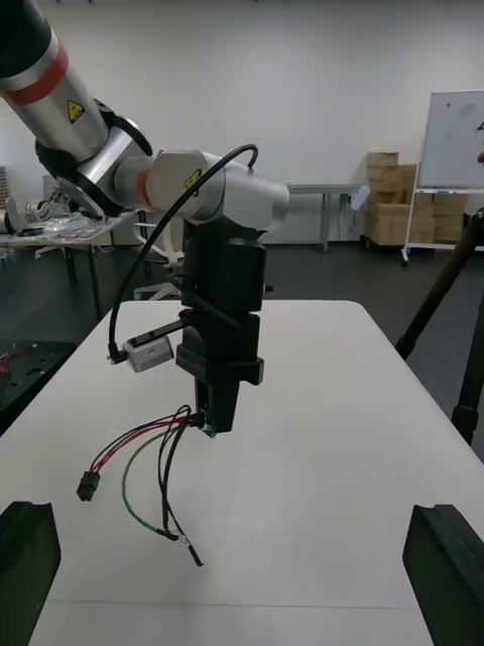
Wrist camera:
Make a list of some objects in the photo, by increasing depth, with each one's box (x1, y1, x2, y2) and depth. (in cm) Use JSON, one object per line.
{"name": "whiteboard", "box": [418, 91, 484, 188], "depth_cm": 414.0}
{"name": "cardboard box", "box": [434, 195, 469, 217], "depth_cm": 460.5}
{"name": "cardboard box", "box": [436, 216, 464, 242], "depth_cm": 469.8}
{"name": "cardboard box", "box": [369, 203, 434, 223], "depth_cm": 470.0}
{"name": "cardboard box", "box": [398, 165, 416, 181], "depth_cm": 472.3}
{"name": "cardboard box", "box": [403, 179, 414, 204], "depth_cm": 475.3}
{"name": "cardboard box", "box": [365, 213, 436, 246], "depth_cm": 477.9}
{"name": "cardboard box", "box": [367, 152, 398, 167], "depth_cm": 482.1}
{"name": "cardboard box", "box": [370, 179, 405, 193], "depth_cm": 483.0}
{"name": "cardboard box", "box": [368, 166, 400, 181], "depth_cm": 486.2}
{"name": "cardboard box", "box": [368, 191, 404, 204], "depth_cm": 497.6}
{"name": "grey metal table", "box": [287, 184, 363, 252], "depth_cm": 504.3}

